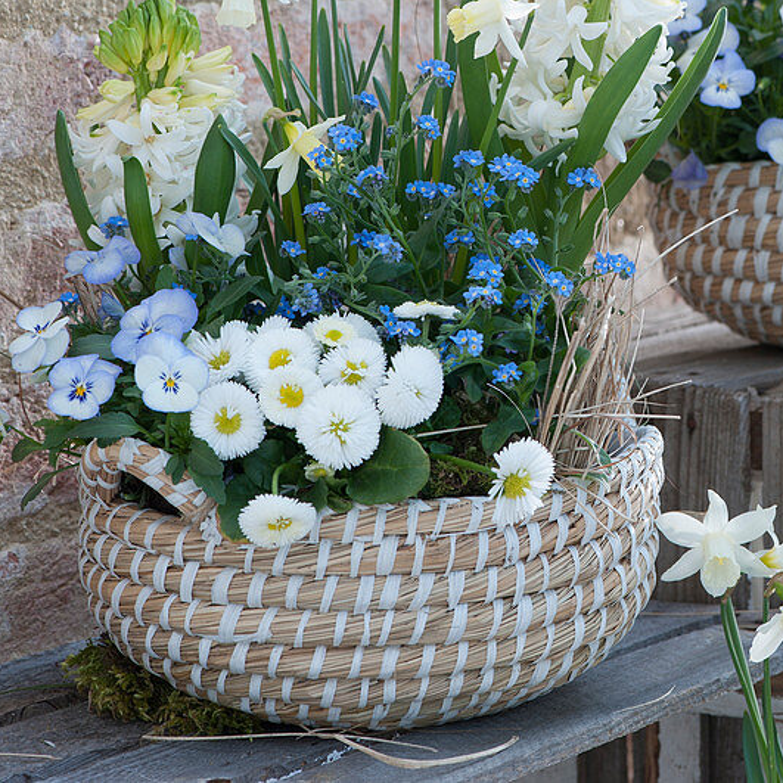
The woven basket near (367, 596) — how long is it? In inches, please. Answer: 11.4 inches
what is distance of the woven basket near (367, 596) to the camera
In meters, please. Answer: 1.199 meters
